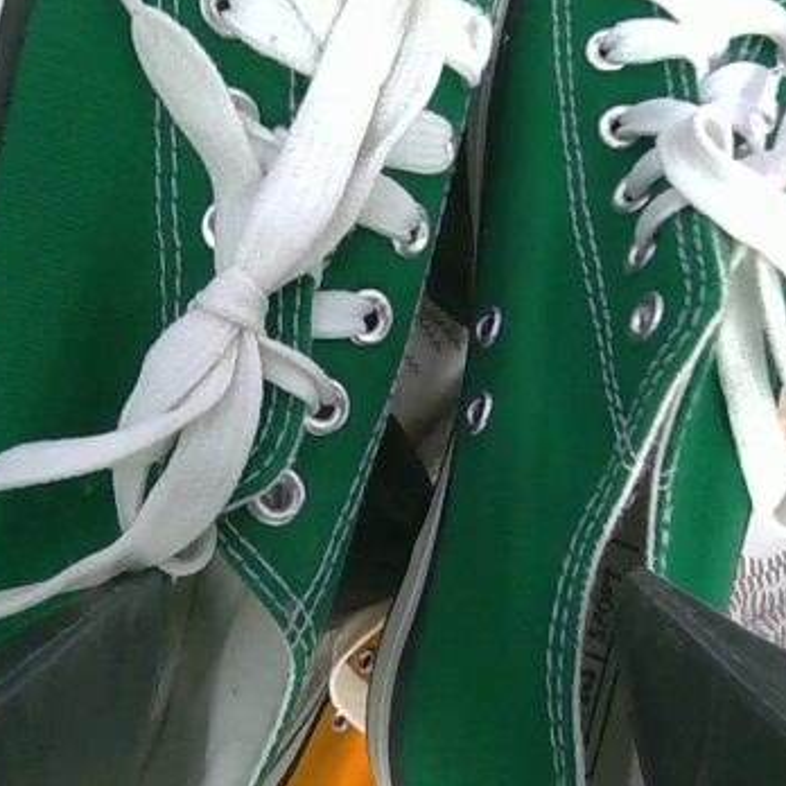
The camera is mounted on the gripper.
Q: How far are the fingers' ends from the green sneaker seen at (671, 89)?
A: Close to 110 millimeters.
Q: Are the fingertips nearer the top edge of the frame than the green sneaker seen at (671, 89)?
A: No.
